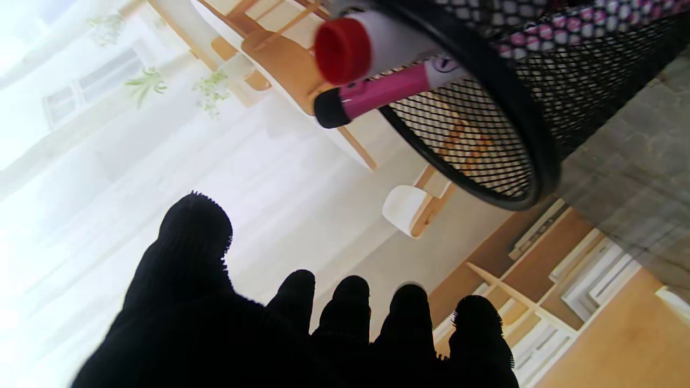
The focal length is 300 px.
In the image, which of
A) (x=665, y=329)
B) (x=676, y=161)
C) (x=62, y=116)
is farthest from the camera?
(x=62, y=116)

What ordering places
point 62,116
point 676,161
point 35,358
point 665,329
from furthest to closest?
1. point 62,116
2. point 35,358
3. point 665,329
4. point 676,161

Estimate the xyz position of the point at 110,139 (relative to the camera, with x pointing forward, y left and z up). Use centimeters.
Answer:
(37.3, 29.0, 7.4)

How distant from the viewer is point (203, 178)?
33.6 cm

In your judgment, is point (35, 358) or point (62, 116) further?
point (62, 116)

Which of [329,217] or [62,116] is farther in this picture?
[62,116]

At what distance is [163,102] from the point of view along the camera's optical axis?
384 mm

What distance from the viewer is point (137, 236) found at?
32.7 centimetres

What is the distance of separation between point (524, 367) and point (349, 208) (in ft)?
0.689

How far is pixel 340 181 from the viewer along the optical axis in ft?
1.046

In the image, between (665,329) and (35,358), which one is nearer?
(665,329)

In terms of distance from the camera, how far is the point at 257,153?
0.337 meters

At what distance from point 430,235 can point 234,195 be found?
0.699 ft

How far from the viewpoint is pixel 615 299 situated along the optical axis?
0.260 metres

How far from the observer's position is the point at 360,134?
333mm

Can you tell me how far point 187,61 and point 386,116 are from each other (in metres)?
0.388

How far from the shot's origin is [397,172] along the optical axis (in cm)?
31.7

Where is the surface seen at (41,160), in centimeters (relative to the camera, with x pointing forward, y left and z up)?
(38.0, 38.8, 4.9)

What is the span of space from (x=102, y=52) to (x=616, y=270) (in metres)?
0.722

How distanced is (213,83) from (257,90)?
65 millimetres

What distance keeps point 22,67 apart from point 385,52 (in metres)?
0.706

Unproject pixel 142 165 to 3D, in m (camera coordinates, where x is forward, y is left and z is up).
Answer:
(0.352, 0.234, 0.039)

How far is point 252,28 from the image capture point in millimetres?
413
